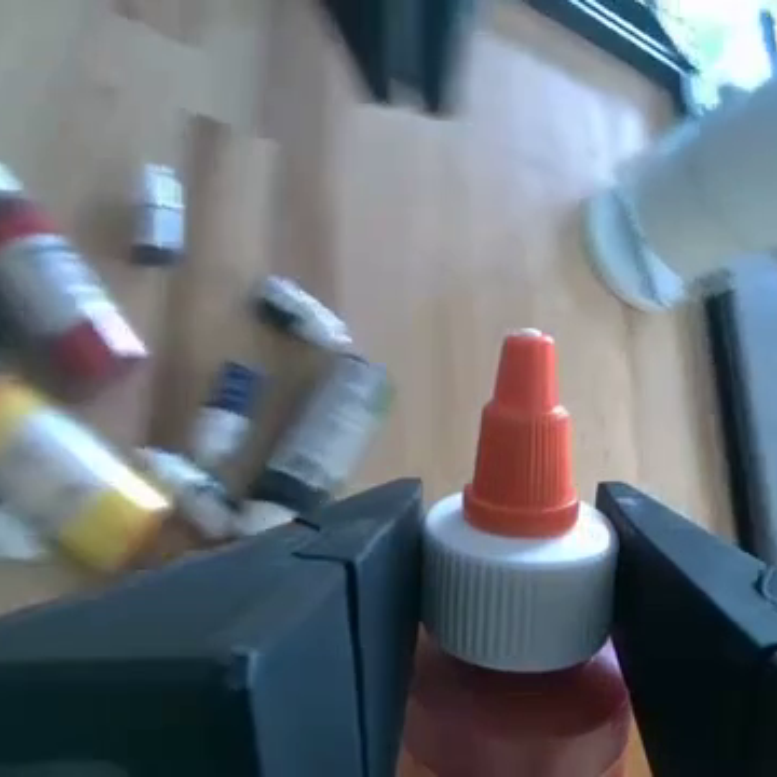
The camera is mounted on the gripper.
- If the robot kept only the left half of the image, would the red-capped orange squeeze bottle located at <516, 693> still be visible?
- no
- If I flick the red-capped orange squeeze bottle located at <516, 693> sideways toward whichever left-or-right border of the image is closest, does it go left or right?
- right
